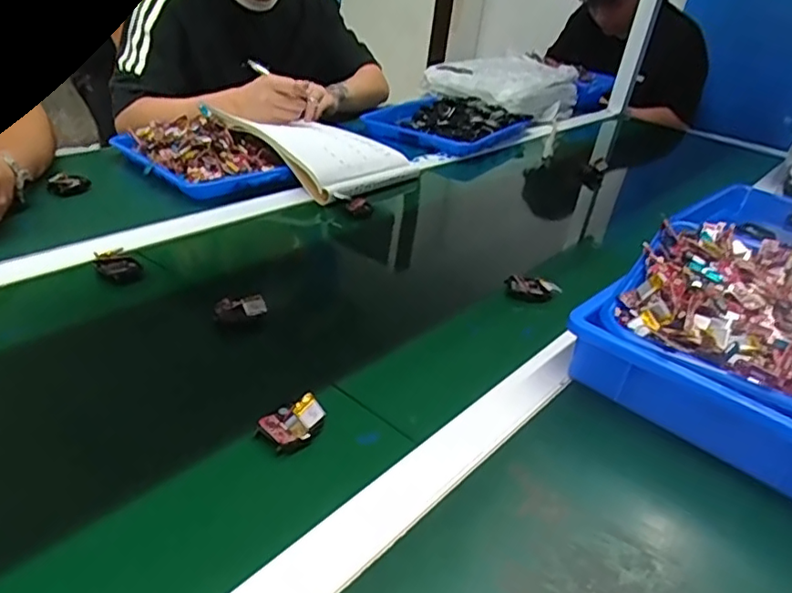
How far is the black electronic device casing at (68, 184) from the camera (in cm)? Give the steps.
Edges: (47, 181), (89, 188)
Actual size ≈ 5.5 cm
Size in pixels = √((89 − 47)² + (188 − 181)²) = 43 px
Focal length ≈ 600 px
Distance = focal length × actual size / size in pixels = 600 × 5.5 / 43 = 76.7 cm
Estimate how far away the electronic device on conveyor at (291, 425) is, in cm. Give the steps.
Edges: (257, 434), (318, 400)
Actual size ≈ 5.1 cm
Size in pixels = √((318 − 257)² + (434 − 400)²) = 70 px
Distance = focal length × actual size / size in pixels = 600 × 5.1 / 70 = 43.7 cm
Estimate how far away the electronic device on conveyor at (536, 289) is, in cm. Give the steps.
Edges: (504, 283), (561, 291)
Actual size ≈ 6.5 cm
Size in pixels = √((561 − 504)² + (291 − 283)²) = 58 px
Distance = focal length × actual size / size in pixels = 600 × 6.5 / 58 = 67.2 cm
